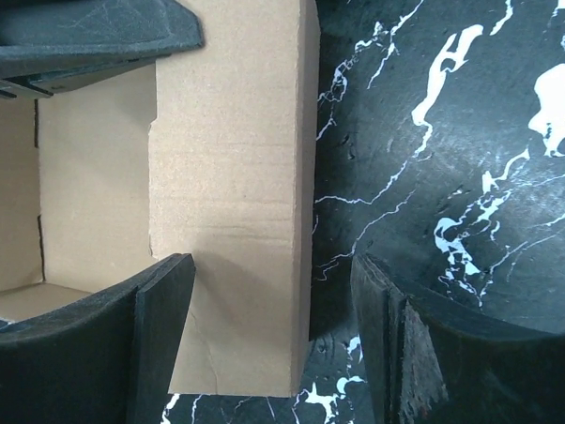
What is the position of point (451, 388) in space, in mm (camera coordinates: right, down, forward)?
(29, 30, 61)

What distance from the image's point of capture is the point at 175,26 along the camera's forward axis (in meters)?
0.145

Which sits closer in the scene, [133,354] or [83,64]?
[133,354]

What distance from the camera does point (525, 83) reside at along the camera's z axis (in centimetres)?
16.7

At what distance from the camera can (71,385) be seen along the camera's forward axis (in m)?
0.063

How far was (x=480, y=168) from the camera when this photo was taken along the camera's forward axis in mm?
176

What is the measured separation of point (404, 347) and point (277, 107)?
103mm

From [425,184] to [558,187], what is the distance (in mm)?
57

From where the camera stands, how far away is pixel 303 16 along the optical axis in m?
0.147

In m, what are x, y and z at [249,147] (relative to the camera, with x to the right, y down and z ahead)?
(-0.014, -0.026, 0.152)

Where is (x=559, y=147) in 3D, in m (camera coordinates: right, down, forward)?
(0.124, -0.029, 0.162)

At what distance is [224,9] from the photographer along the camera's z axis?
0.488ft

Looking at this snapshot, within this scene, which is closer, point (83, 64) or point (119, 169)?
point (83, 64)

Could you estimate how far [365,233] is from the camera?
203 mm

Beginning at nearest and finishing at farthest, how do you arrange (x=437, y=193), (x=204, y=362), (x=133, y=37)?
1. (x=133, y=37)
2. (x=204, y=362)
3. (x=437, y=193)

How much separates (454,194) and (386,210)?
1.37 inches

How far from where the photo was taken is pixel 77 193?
0.287 metres

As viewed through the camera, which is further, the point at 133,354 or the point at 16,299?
the point at 16,299

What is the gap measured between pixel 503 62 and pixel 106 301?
19.1 centimetres

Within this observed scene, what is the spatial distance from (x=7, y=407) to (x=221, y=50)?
0.446ft

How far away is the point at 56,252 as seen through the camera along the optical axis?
0.981 feet

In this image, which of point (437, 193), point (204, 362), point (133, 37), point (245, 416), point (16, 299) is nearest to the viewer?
point (133, 37)

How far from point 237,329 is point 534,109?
6.55 inches
